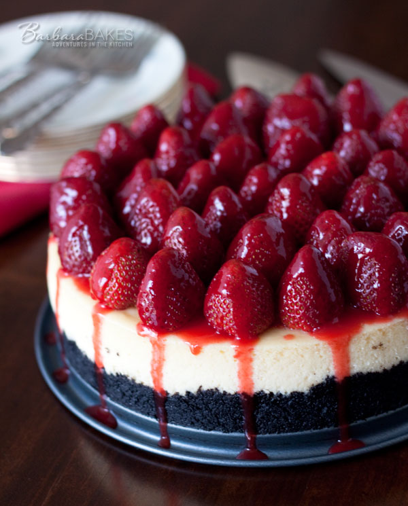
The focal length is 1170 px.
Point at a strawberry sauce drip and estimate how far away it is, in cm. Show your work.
Location: (97, 346)
Edges: (96, 303), (104, 424)
Size in the image = √((104 - 96)² + (424 - 303)²) = 121 px
Physical size ≈ 5.5 cm
Distance from the camera = focal length · physical size / size in the image = 1170 · 5.5 / 121 = 53.2 cm
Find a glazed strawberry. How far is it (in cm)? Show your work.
Location: (309, 292)
Edges: (309, 331), (310, 245)
Size in the image = √((310 - 309)² + (331 - 245)²) = 86 px
Physical size ≈ 3.6 cm
Distance from the camera = focal length · physical size / size in the image = 1170 · 3.6 / 86 = 49.0 cm
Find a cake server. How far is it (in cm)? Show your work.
Location: (259, 73)
Edges: (226, 64), (294, 83)
Size in the image = √((294 - 226)² + (83 - 64)²) = 71 px
Physical size ≈ 4.4 cm
Distance from the camera = focal length · physical size / size in the image = 1170 · 4.4 / 71 = 72.5 cm
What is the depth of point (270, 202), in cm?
53.2
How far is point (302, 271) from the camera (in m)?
0.483
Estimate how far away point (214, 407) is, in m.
0.507
